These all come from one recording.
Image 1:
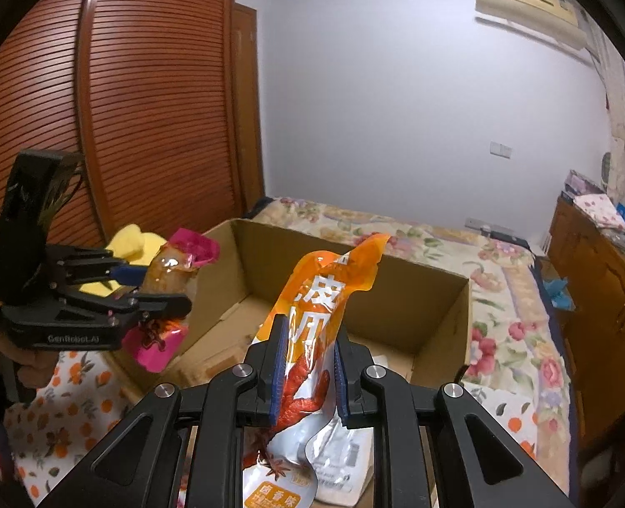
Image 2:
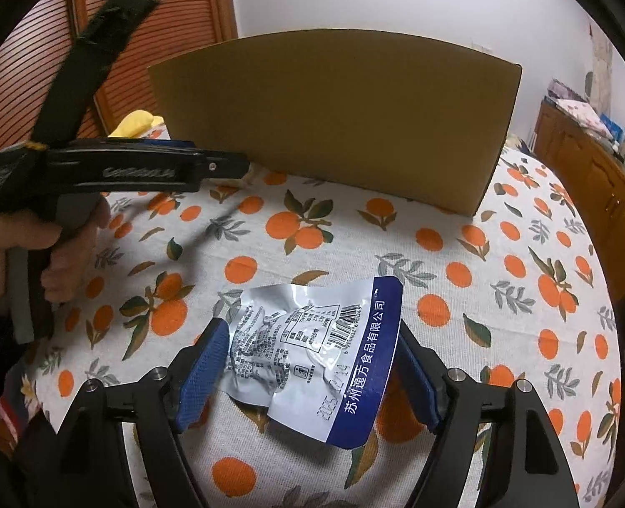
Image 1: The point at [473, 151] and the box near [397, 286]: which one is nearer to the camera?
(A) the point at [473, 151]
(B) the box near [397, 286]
B
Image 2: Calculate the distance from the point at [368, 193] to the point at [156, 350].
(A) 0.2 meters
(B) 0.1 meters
A
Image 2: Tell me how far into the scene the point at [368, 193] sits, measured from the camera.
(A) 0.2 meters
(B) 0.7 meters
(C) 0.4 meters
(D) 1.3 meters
A
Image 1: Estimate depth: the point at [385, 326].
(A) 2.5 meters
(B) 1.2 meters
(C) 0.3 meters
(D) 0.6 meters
C
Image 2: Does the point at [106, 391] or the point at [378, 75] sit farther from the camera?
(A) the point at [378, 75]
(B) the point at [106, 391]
A
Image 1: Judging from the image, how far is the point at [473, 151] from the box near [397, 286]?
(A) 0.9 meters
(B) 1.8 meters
B
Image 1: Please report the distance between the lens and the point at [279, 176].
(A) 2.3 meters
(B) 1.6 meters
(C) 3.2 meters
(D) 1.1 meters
A
